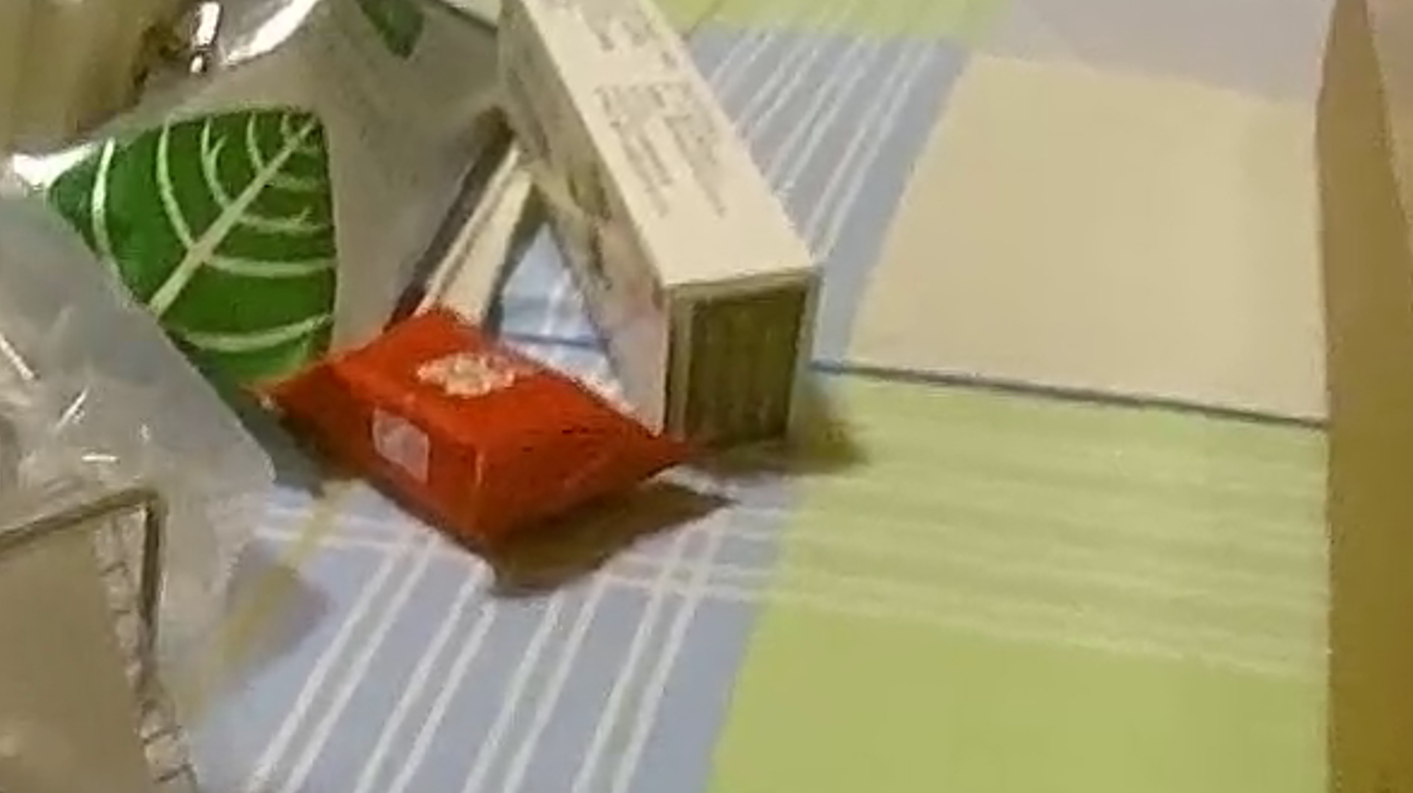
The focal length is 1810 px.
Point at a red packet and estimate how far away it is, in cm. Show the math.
Pixel: (448, 421)
Opposite edges: (420, 513), (518, 355)
Size in pixels = √((518 − 420)² + (513 − 355)²) = 186 px
Physical size ≈ 3.1 cm
Distance from the camera = focal length × physical size / size in pixels = 1810 × 3.1 / 186 = 30.2 cm
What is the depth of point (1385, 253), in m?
0.256
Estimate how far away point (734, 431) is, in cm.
30.7
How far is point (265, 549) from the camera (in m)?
0.282
